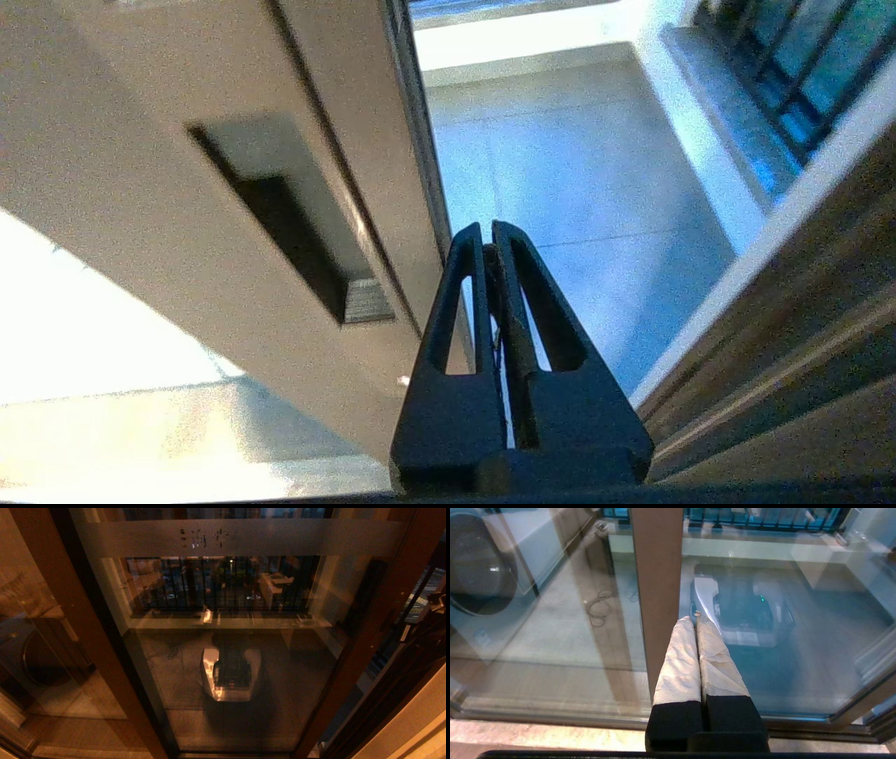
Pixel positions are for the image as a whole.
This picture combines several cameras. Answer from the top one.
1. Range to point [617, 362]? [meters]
1.103m.
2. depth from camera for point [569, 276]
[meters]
1.238m.
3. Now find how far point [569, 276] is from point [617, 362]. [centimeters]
26.2cm.
